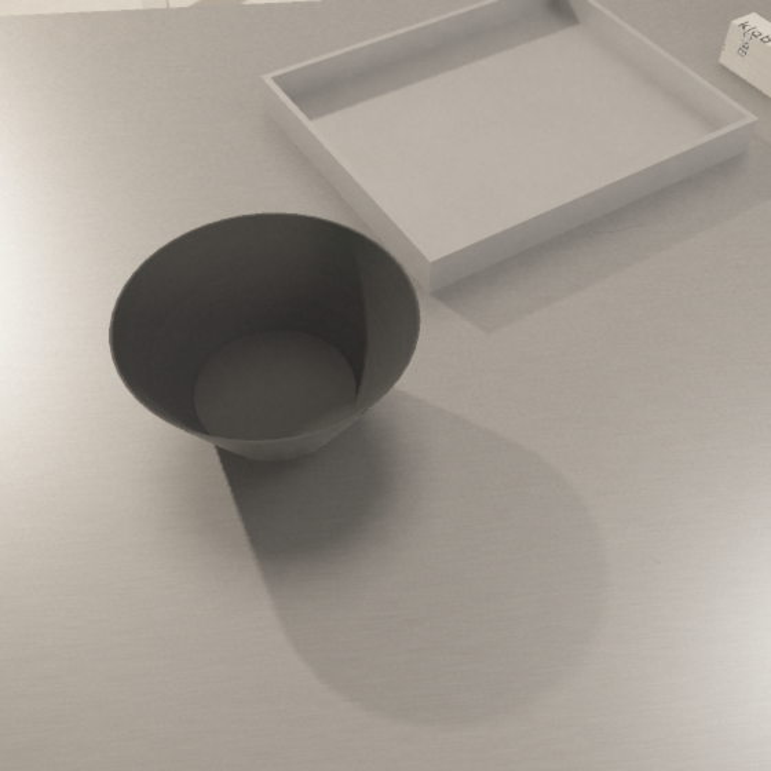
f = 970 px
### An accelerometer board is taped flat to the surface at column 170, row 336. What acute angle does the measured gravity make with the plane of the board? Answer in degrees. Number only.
28

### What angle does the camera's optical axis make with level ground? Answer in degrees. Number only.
52

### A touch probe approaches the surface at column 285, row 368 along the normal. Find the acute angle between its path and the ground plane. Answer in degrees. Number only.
90

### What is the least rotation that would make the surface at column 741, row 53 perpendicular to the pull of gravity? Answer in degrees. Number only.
90

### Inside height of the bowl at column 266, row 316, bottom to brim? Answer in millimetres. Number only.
48

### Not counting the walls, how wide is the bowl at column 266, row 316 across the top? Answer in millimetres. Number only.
122

